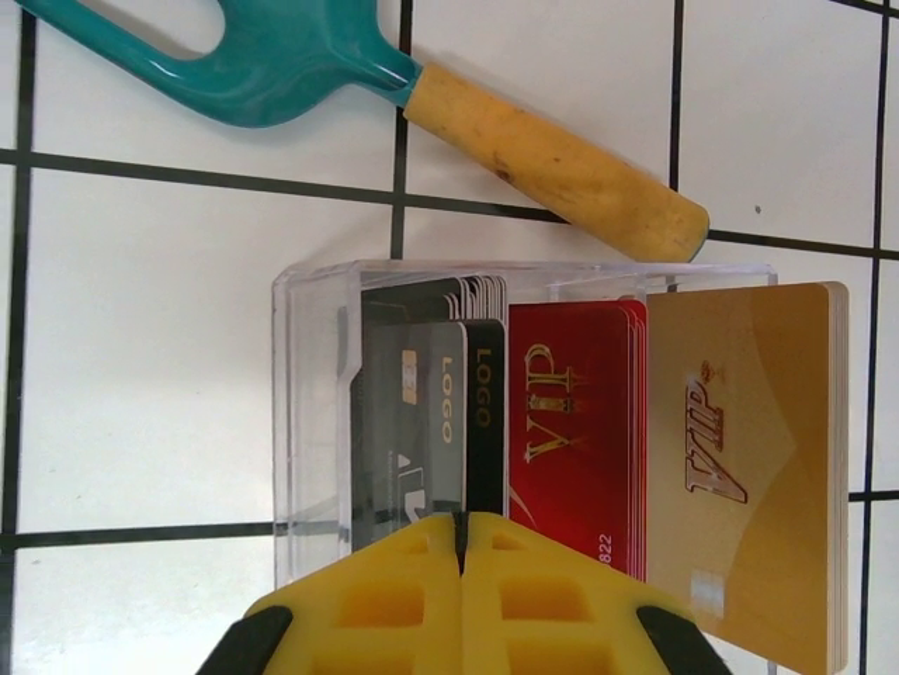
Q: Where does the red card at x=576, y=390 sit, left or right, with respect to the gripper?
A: Right.
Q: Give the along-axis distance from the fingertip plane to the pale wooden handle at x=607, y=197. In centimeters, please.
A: Roughly 10.1 centimeters.
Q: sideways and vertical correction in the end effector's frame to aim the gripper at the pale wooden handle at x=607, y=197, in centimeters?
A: Right by 4.5 centimeters / up by 3.7 centimeters.
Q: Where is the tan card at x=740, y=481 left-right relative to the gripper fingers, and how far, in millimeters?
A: Right by 66 millimeters.
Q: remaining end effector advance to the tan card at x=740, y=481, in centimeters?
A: Roughly 3.3 centimeters.
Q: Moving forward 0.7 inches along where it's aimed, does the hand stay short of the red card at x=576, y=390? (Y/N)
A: Y.
